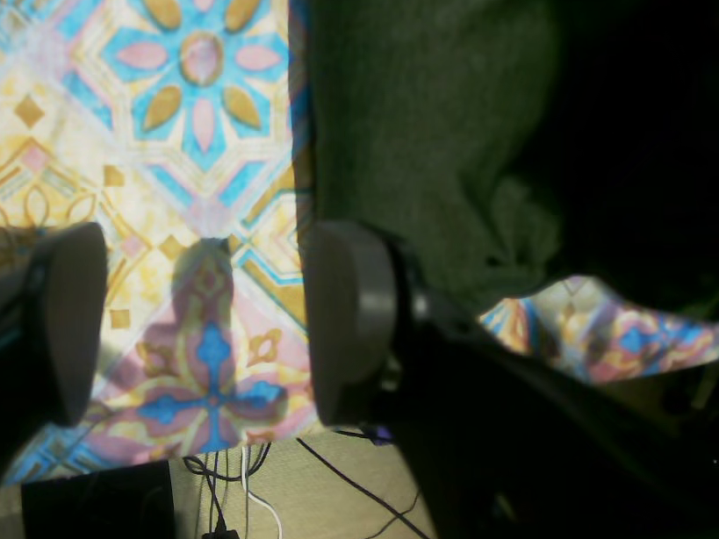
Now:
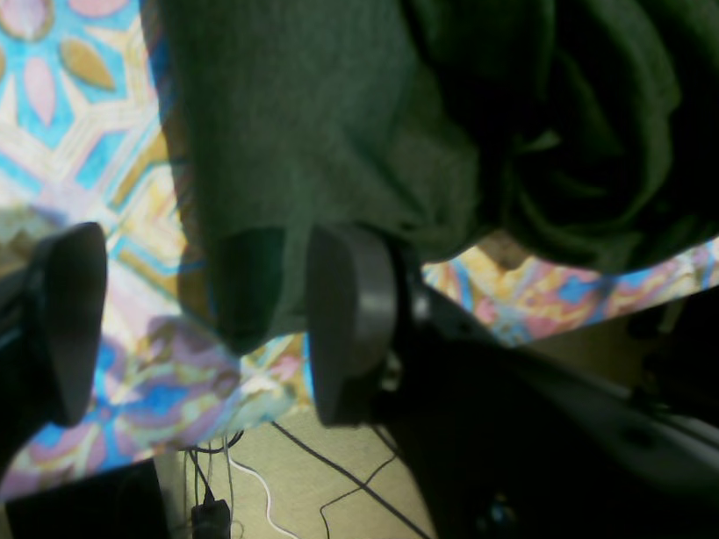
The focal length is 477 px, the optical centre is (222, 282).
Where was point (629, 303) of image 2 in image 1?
[682, 358]
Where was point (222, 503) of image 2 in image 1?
[233, 534]
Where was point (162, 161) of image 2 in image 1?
[289, 189]
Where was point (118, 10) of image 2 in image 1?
[271, 66]
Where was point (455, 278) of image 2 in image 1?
[523, 317]
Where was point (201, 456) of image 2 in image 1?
[218, 482]
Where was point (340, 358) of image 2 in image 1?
on the gripper
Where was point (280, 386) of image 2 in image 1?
hidden
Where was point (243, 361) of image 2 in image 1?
hidden
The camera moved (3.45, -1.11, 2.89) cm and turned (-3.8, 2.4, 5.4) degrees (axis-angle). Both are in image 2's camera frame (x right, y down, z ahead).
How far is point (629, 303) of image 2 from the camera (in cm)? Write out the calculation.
Match in image 1: (682, 358)
Lens distortion: too large to triangulate
Depth ~ 24.6 cm
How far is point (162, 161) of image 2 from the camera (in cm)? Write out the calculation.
Match in image 1: (289, 189)
Lens distortion: small
With the camera's turn undone = (289, 189) rotated by (3.8, -2.4, -5.4) degrees = (259, 151)
Parallax in x = 259 - 162 = 97 px
Pixels from centre = 259 - 222 = 37 px
Depth = (focal length * move right - pixels from centre * move ahead) / parallax = (477 * 3.45 - 37 * 2.89) / 97 = (1645.65 - 106.93) / 97 = 1538.72 / 97 = 15.9 cm
